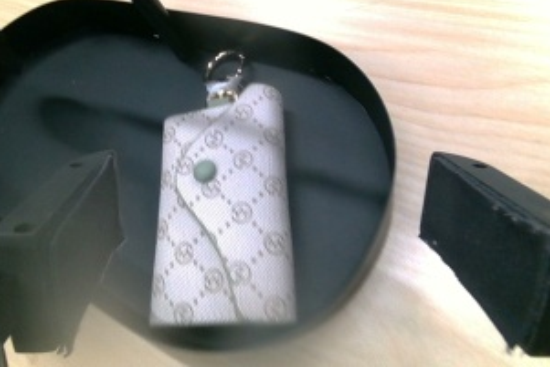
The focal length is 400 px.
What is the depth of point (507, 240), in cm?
7.1
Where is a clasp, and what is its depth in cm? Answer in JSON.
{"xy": [225, 68], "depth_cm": 23.4}
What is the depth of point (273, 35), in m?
0.203
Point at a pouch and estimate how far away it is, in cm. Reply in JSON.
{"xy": [229, 210], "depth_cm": 16.5}
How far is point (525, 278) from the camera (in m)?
0.068
